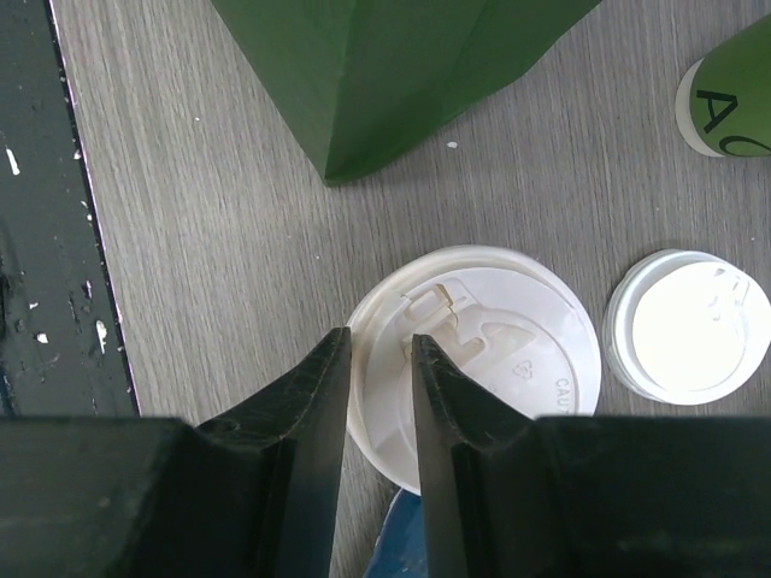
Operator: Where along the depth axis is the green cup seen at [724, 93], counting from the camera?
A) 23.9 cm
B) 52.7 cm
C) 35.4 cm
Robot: A
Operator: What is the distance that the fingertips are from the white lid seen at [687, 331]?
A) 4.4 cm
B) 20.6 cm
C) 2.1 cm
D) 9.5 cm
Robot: B
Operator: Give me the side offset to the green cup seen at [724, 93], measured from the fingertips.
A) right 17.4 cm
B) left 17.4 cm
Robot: A
